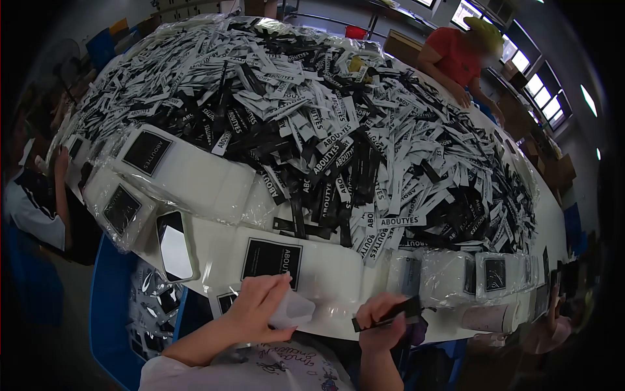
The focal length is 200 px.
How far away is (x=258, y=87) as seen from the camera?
0.431 metres

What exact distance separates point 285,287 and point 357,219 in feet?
0.783

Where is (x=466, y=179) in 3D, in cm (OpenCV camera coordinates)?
(39.4, -3.8, 38.7)

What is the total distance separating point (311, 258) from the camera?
35.2cm

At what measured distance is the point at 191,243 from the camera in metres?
0.357

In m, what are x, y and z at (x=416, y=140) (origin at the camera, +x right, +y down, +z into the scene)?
(0.272, -0.137, 0.440)

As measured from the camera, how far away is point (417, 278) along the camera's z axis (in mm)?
346

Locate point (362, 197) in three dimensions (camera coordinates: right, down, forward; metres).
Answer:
(0.114, 0.006, 0.416)

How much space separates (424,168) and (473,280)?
1.013 ft

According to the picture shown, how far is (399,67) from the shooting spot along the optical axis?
68.7cm

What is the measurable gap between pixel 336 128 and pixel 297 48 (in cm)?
41.7

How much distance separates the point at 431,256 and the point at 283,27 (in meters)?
1.071

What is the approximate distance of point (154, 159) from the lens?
0.298 metres

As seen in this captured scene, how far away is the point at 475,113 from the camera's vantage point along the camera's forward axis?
0.744 meters

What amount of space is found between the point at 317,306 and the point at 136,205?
1.366 ft

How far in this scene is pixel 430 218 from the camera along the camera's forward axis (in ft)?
1.261

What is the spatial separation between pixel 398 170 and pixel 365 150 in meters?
0.091

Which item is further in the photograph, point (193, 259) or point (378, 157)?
point (378, 157)

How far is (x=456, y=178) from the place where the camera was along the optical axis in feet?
1.292
